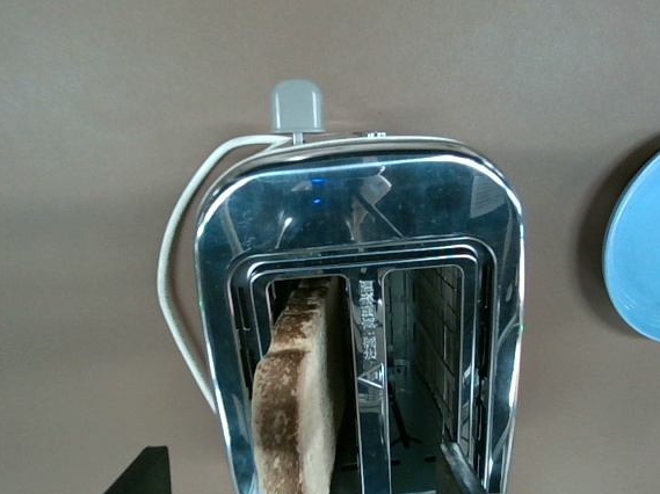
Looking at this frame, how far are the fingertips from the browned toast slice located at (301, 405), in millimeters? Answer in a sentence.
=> Right now, the browned toast slice located at (301, 405) is 19 millimeters from the gripper tips.
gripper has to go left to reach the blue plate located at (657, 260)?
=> No
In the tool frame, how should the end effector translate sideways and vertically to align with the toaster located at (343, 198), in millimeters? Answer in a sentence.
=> Move the gripper 14 millimeters to the right and 95 millimeters up.
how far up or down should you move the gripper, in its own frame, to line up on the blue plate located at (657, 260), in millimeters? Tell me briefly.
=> It's 62 millimeters up in the gripper's frame.
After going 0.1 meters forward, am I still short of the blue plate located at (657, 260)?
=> Yes
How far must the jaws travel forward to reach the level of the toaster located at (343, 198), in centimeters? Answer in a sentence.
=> Along the tool axis, the toaster located at (343, 198) sits beyond the tool tip by 3.1 centimeters.
